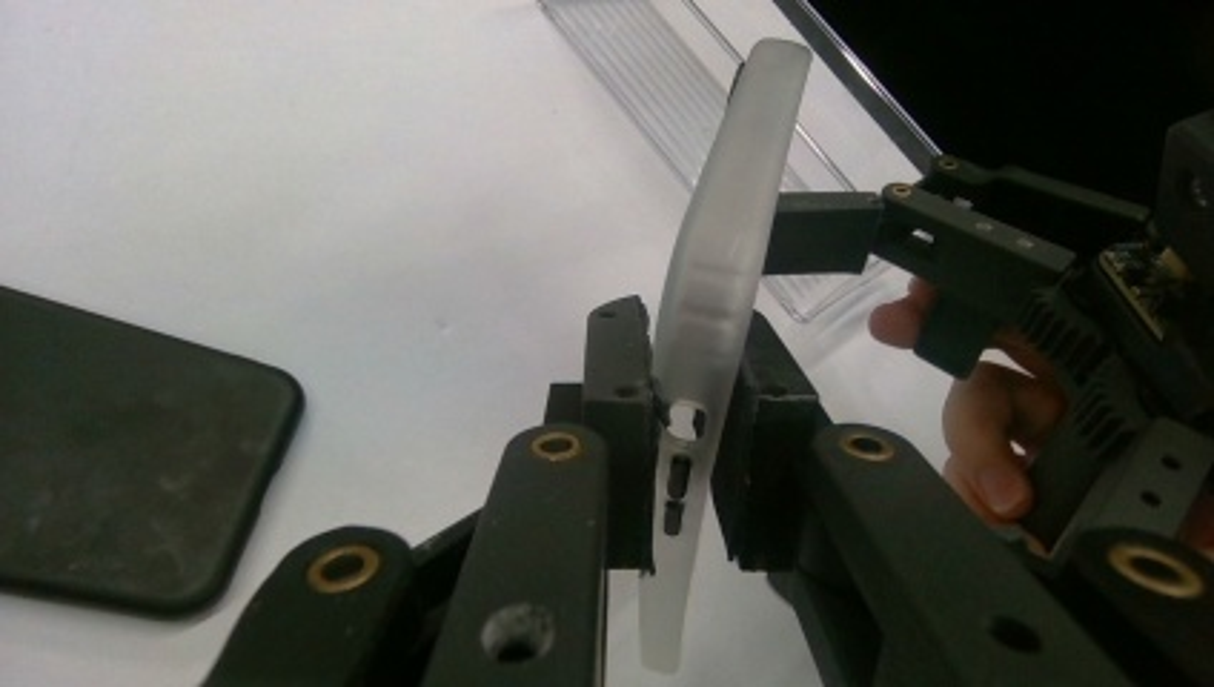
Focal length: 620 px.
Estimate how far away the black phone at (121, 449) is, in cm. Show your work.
Actual span: about 7.6 cm
Edges: (78, 596), (156, 332)
Span in the image = sqrt((156 - 78)^2 + (596 - 332)^2) = 275 px
Distance from the camera = focal length * actual span / span in the image = 620 * 7.6 / 275 = 17.1 cm
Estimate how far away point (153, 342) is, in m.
0.191
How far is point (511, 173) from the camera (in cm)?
30.0
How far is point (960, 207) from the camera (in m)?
0.165
